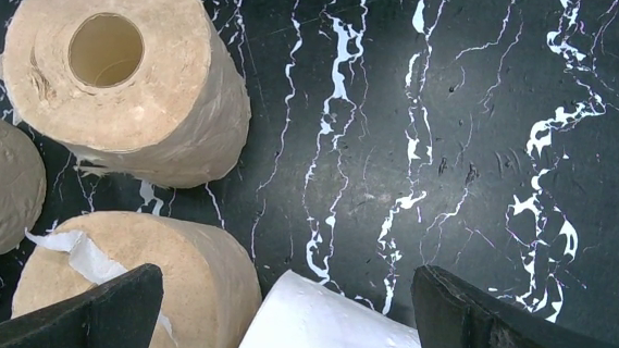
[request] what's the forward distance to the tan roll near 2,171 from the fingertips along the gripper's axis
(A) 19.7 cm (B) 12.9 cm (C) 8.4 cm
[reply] B
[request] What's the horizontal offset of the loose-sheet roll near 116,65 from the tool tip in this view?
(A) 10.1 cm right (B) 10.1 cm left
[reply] B
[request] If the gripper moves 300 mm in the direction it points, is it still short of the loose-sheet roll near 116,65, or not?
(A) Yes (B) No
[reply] B
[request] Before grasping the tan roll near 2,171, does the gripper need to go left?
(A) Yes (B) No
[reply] A
